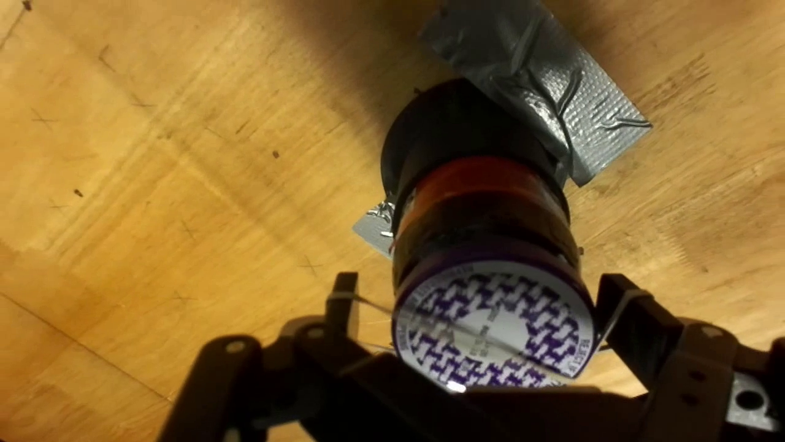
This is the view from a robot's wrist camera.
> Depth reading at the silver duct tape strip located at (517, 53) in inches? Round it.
9 inches
